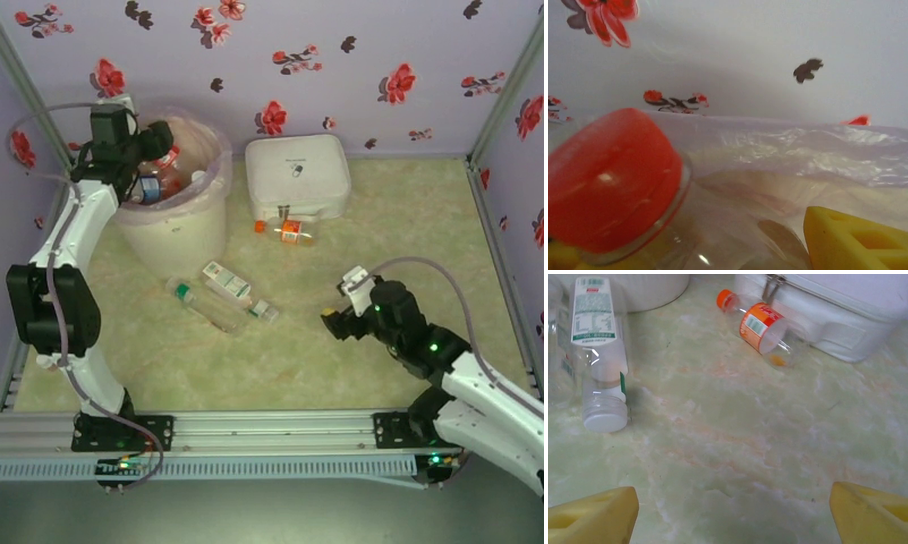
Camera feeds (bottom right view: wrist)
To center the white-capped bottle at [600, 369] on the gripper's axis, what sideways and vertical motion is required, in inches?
left: 6 in; up: 1 in
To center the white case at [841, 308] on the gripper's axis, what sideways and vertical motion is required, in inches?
right: 6 in; up: 3 in
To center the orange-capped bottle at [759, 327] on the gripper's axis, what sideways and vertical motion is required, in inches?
right: 1 in; up: 2 in
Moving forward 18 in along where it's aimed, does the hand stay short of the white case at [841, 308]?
no
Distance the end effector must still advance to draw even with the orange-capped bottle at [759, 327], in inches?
9 in
